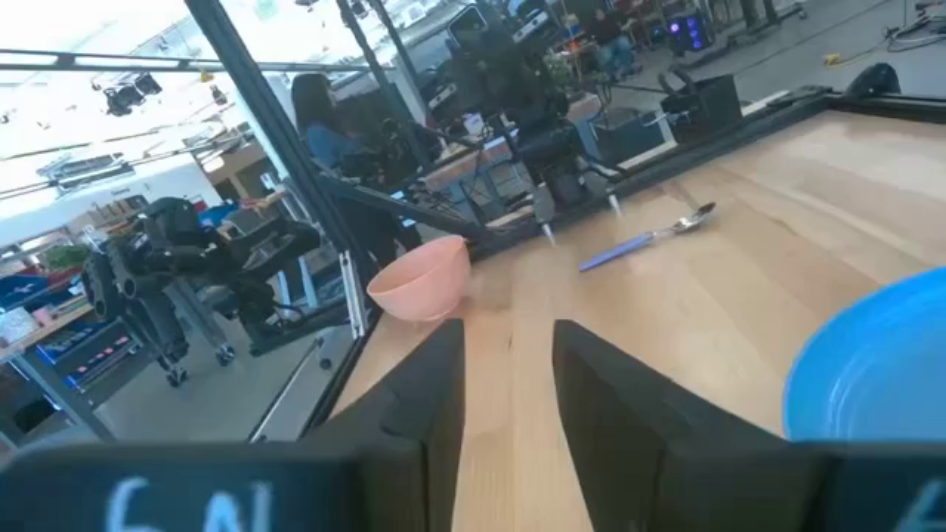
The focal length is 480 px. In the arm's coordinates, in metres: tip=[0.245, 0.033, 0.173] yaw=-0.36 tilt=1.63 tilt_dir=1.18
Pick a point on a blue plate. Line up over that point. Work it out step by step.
Blue plate: at (872, 376)
Going straight down, the gripper lands: below the image
Offset right in the image ≈ 0.152 m
Offset up in the image ≈ 0.141 m
Image right, in the arm's axes = (cos(yaw), sin(yaw)) = (cos(-0.36), sin(-0.36)) = (0.936, -0.352)
Image up, in the arm's axes = (-sin(yaw), cos(yaw)) = (0.352, 0.936)
Move = offset right × image right + offset up × image up = 0.152 × (0.936, -0.352) + 0.141 × (0.352, 0.936) = (0.192, 0.078) m
Target = tip + move = (0.245, 0.033) + (0.192, 0.078) = (0.437, 0.111) m
Length of the move = √(0.192² + 0.078²) = 0.207 m
Lined up before moving (within 0.02 m)? 0.207 ≥ 0.02, so no
